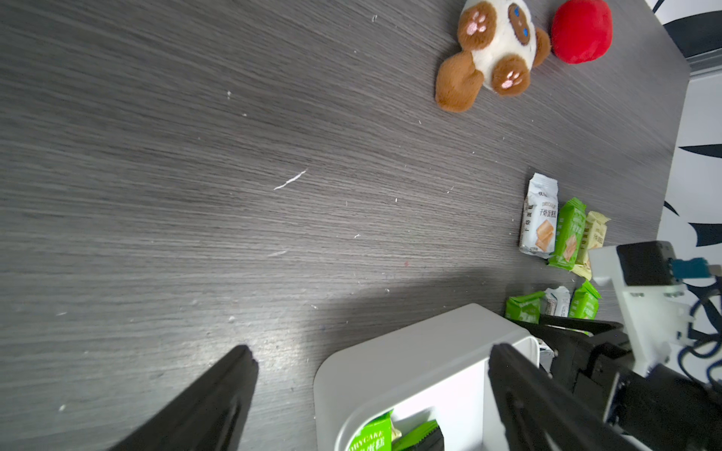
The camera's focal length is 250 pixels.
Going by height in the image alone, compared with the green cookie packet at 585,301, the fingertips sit lower.
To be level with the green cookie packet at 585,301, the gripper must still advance 0.195 m.
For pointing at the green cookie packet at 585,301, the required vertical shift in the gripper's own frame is down.
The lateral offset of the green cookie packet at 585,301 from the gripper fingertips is 0.300 m right.
